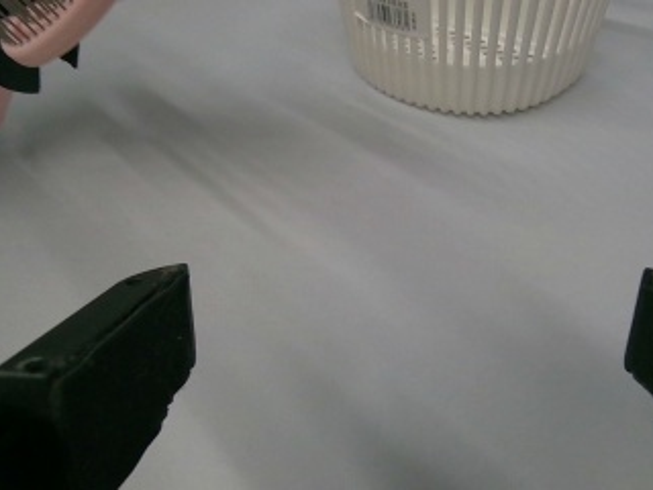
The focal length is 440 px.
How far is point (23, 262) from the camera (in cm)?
21.6
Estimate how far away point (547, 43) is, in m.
0.210
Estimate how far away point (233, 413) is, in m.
0.155
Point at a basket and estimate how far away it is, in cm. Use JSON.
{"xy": [474, 50], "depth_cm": 20.9}
